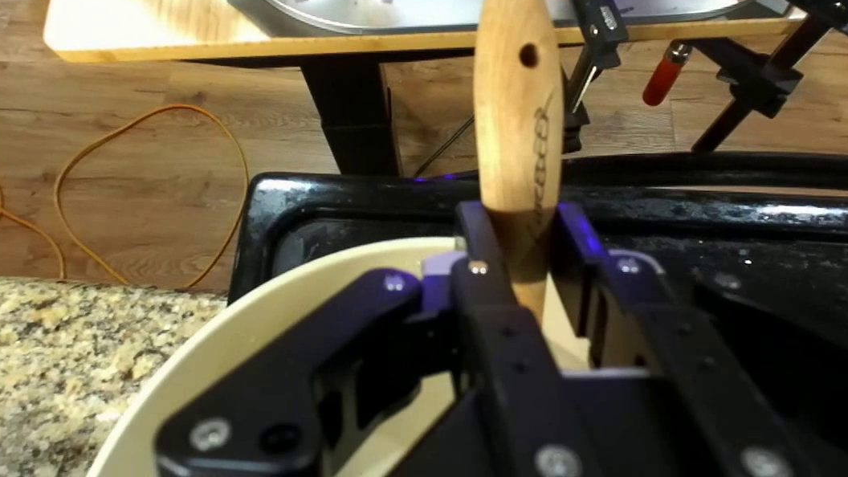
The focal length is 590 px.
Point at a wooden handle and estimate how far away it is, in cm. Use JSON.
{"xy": [519, 80], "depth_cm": 15.4}
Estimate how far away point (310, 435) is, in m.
0.09
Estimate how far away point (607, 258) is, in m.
0.14
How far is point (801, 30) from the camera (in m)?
0.42
